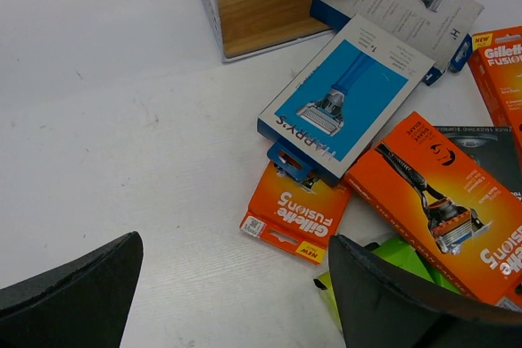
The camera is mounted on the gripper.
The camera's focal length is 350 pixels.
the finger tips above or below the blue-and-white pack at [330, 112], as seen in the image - Below.
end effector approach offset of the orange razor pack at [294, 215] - 0.15 metres.
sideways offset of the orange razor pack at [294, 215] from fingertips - 0.05 metres to the right.
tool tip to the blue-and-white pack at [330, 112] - 0.28 metres.
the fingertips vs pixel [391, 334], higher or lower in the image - Higher.
